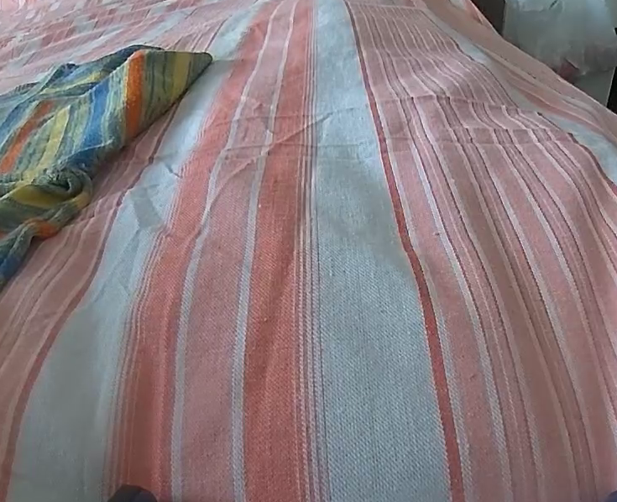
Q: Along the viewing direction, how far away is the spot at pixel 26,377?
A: 12.0 cm.
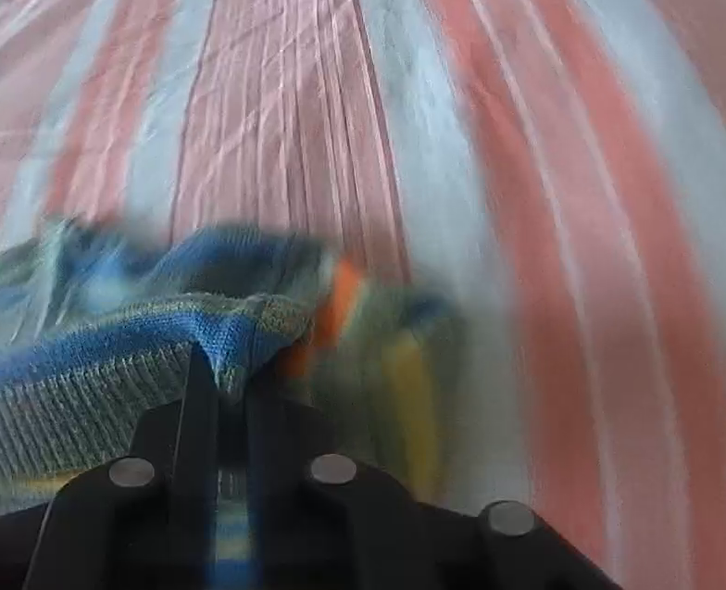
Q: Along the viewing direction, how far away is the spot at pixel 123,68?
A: 27.1 cm.
